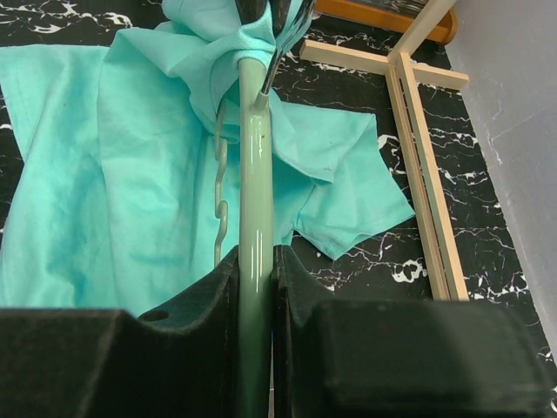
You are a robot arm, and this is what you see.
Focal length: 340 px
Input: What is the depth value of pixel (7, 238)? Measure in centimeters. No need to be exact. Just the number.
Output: 26
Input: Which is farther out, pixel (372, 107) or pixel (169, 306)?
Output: pixel (372, 107)
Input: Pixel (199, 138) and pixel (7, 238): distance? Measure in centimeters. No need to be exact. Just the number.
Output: 17
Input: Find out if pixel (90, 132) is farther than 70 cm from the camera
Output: Nope
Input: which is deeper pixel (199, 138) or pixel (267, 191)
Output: pixel (199, 138)
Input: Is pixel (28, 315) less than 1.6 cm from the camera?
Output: Nope
